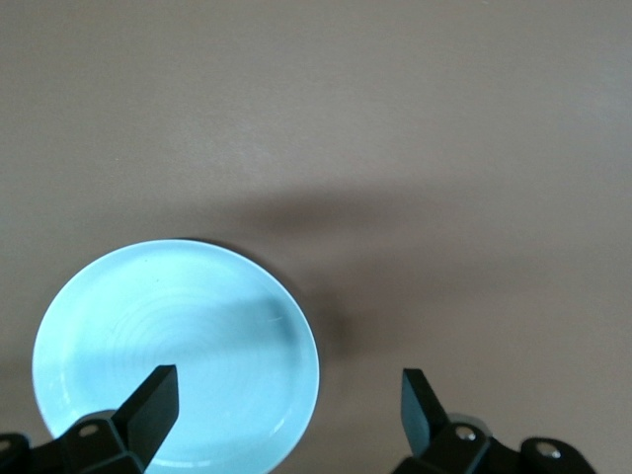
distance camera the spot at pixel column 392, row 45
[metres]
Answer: 0.246 m
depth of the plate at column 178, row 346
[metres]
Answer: 0.265 m
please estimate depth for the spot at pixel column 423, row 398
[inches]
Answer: 4.8 in
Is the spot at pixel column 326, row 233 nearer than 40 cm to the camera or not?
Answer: yep
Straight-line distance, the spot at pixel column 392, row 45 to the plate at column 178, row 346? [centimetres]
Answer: 24.8 cm
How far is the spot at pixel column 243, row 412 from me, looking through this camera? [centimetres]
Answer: 27.5 cm
